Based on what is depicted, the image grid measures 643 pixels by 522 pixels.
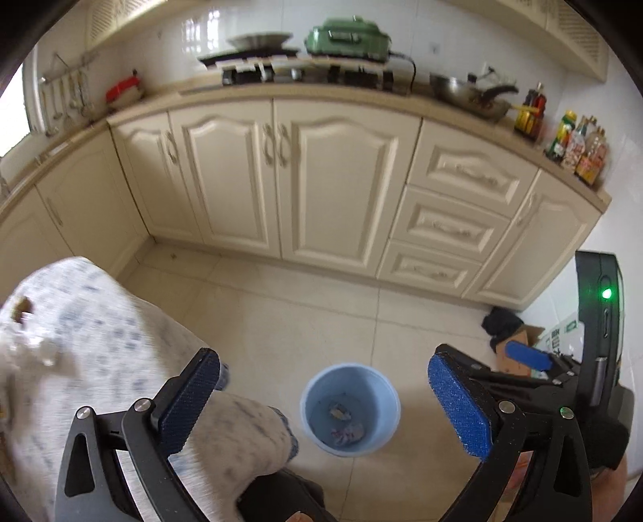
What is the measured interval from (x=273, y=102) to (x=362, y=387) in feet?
2.893

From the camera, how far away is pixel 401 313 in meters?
1.068

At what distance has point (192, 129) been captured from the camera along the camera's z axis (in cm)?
67.0

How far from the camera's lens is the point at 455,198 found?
670mm

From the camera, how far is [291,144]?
668 millimetres

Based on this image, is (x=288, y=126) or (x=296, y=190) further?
(x=296, y=190)

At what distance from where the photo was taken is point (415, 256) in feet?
2.915

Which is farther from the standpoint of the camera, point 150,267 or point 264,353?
point 150,267

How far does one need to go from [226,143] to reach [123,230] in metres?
0.668

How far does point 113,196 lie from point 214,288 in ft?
2.119

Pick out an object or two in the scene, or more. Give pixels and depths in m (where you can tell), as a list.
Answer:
- white blue-patterned cloth [89,345]
- light blue trash bin [350,410]: 0.759 m

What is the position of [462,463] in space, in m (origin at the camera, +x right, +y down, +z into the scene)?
(0.523, 0.728, 0.666)

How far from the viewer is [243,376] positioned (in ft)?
2.837

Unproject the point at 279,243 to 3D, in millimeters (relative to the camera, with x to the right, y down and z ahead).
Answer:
(-186, -121, 1015)

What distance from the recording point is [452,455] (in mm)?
691

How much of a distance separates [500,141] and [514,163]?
8.0 centimetres

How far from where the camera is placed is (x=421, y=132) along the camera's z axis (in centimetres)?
55.0
